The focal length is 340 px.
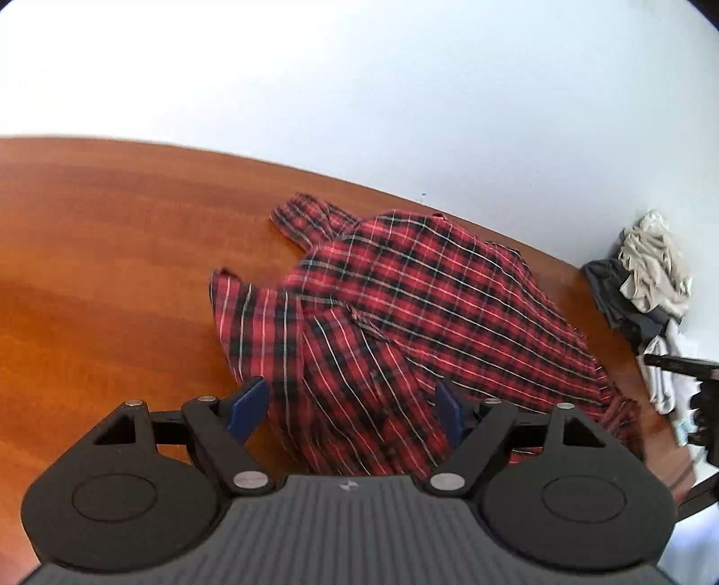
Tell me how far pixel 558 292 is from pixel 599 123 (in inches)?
15.00

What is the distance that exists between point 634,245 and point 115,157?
44.91 inches

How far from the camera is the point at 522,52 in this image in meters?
0.378

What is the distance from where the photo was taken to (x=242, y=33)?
1.100 feet

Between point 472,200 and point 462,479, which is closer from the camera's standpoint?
point 462,479

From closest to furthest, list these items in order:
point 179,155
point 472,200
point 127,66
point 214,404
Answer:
point 214,404
point 127,66
point 179,155
point 472,200

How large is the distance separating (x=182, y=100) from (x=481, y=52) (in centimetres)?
45.5

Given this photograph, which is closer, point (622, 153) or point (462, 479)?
point (462, 479)

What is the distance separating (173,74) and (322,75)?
0.739ft

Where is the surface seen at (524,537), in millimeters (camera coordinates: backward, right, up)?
(-40, 27, -39)

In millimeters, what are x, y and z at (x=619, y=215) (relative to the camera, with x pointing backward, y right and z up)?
(-643, 650, 211)

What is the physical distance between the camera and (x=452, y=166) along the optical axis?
54.5cm

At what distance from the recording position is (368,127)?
47.9cm

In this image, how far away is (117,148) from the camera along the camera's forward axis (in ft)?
1.381

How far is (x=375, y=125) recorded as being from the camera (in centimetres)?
47.7

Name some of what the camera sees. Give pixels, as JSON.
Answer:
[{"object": "brown wooden table", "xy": [113, 252]}, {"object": "red plaid garment", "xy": [405, 324]}]

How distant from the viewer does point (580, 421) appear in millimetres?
74

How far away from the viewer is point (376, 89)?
1.415ft
